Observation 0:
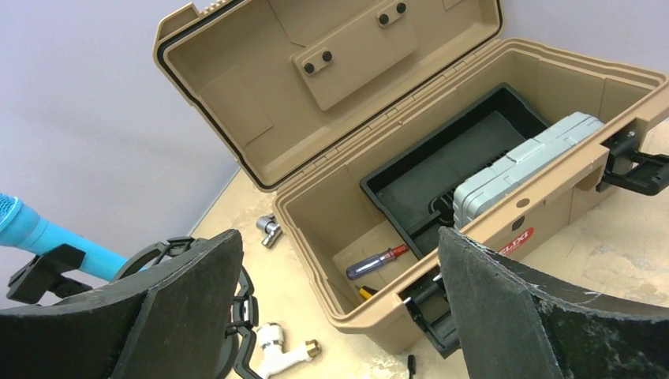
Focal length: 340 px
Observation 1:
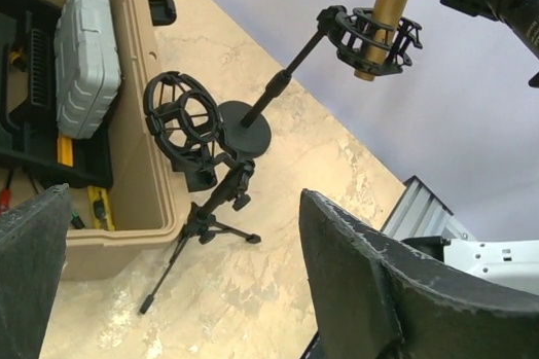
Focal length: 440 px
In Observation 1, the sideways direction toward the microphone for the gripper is right.
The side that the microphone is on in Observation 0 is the left.
